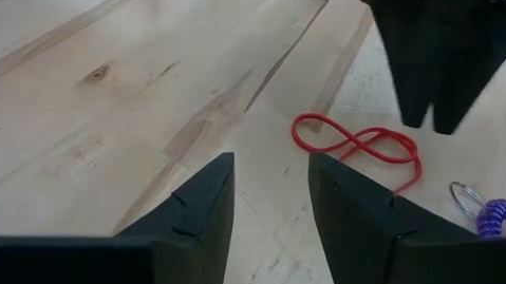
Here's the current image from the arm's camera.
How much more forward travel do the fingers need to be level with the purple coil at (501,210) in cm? 5.7
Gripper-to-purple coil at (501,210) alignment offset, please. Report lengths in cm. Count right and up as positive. +12.9, -6.1
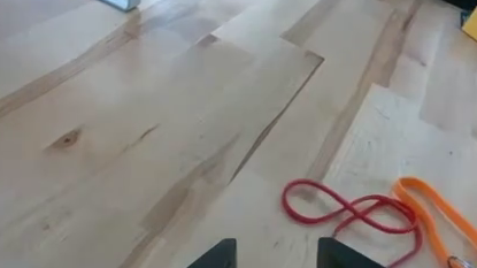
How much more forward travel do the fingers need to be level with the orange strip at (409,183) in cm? 12.5
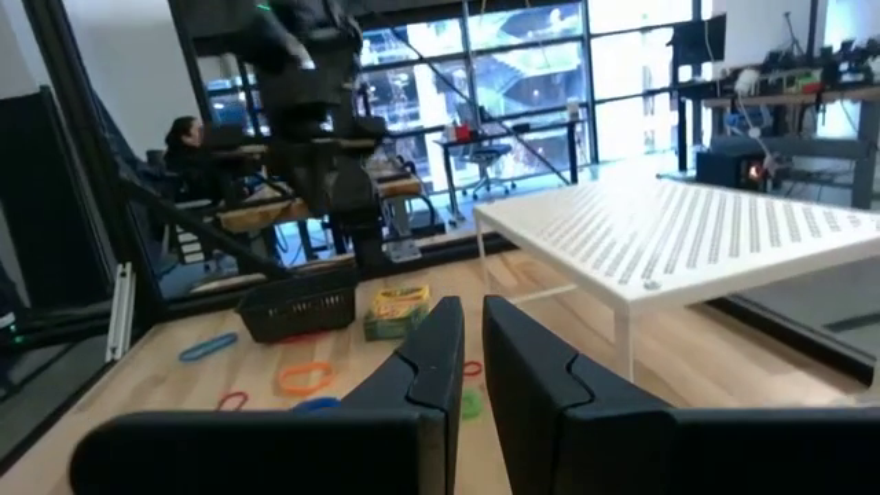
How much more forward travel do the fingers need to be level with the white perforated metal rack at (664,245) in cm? 20.5
